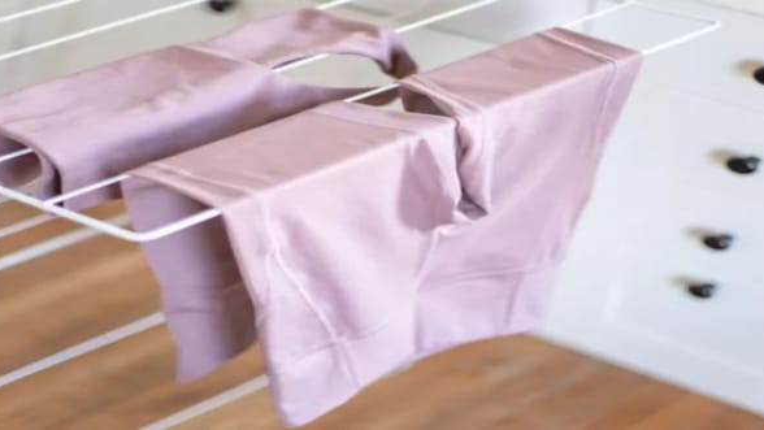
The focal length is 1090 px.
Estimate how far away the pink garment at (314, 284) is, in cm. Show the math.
Edges: (451, 122), (287, 425)
Physical span ≈ 28.4 cm
Span in pixels = √((451 - 287)² + (425 - 122)²) = 345 px
Depth = focal length · physical span / span in pixels = 1090 · 28.4 / 345 = 89.7 cm
